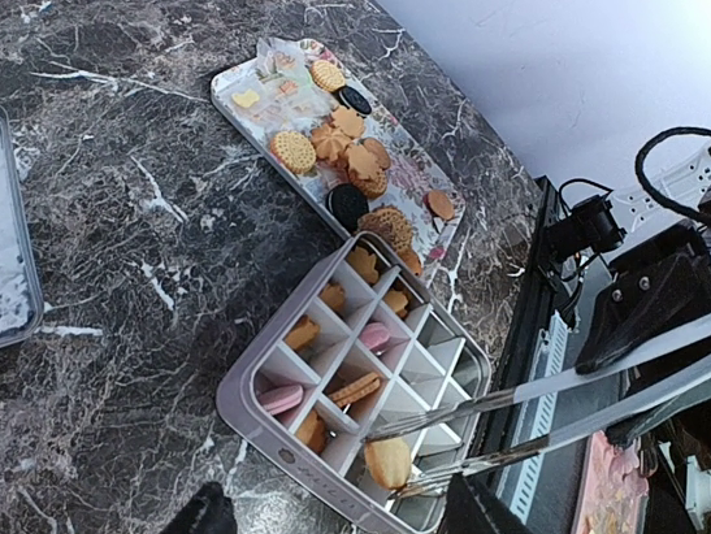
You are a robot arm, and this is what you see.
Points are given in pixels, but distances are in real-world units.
spatial distance the spot at 206,305 to the spot at 44,255 - 12.2 centimetres
viewer distance to the spot at 44,255 - 24.6 centimetres
depth to the spot at 681,473 - 79.0 centimetres
closer to viewer the spot at 585,213 vs the spot at 206,305 - the spot at 206,305
